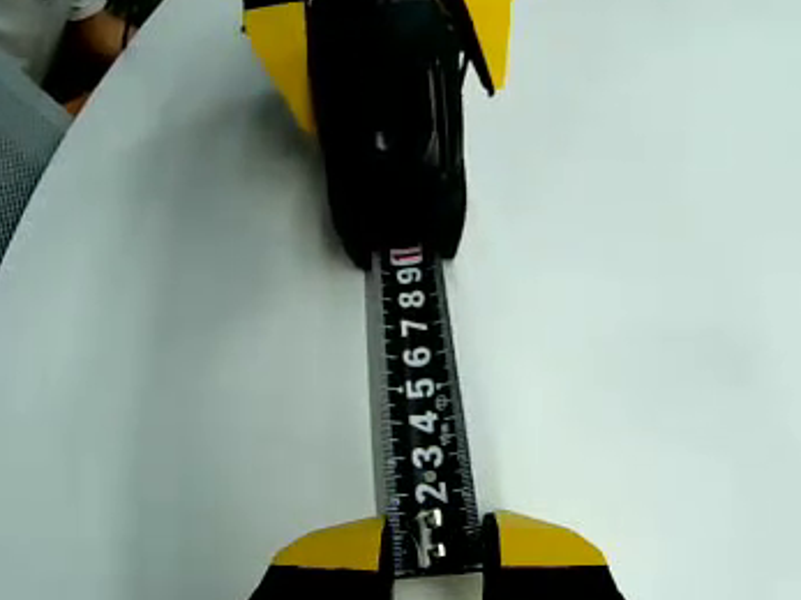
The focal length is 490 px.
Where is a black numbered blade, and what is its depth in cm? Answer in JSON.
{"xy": [428, 490], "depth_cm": 11.9}
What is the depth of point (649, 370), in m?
0.148
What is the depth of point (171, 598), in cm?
10.9
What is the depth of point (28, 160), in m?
0.233
